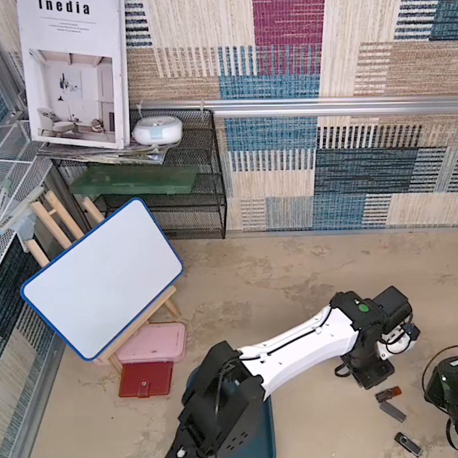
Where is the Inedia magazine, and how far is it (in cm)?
(76, 32), 77.5 cm
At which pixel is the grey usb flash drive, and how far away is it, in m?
(385, 406), 0.912 m
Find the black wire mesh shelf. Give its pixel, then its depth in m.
(201, 215), 1.218 m
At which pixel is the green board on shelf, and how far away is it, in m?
(94, 180), 1.011 m
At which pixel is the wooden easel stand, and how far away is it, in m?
(58, 233), 0.828 m
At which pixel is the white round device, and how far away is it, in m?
(157, 130), 0.886 m
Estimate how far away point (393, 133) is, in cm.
104.9
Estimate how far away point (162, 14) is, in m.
0.819
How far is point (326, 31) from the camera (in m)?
0.855
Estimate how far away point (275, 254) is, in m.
1.197
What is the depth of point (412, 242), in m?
1.214
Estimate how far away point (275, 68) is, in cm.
91.2
